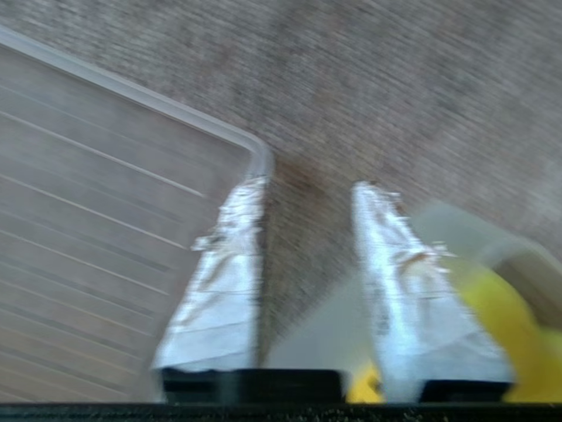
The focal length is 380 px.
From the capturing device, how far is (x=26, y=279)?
236 millimetres

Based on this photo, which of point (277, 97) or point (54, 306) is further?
point (54, 306)

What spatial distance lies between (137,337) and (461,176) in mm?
224

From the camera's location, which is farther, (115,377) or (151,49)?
(115,377)

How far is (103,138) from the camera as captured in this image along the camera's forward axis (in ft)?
0.68

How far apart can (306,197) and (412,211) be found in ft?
0.20

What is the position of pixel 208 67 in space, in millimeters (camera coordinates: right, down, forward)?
(-38, -75, 197)

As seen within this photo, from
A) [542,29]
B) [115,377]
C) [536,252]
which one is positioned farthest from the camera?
[115,377]

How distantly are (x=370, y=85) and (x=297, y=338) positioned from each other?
0.16 m

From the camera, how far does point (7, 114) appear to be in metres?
0.21

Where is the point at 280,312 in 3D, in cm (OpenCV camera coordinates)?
(0.0, 6.4, 23.8)

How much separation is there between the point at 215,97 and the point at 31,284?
0.550 ft

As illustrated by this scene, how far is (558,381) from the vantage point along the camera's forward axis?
0.608 feet

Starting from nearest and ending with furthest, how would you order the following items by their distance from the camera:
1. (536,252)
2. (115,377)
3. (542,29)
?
(542,29) < (536,252) < (115,377)

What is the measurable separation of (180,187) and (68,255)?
8.5 centimetres

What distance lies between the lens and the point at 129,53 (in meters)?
0.20

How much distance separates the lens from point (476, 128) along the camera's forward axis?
203 millimetres

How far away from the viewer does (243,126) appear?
0.20 m

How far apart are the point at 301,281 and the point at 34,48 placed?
0.20 meters

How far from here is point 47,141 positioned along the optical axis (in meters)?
0.21

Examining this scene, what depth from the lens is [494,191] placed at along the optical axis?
8.38 inches

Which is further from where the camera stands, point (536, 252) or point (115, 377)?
point (115, 377)

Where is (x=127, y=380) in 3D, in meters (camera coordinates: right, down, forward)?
(-0.106, 0.117, 0.257)
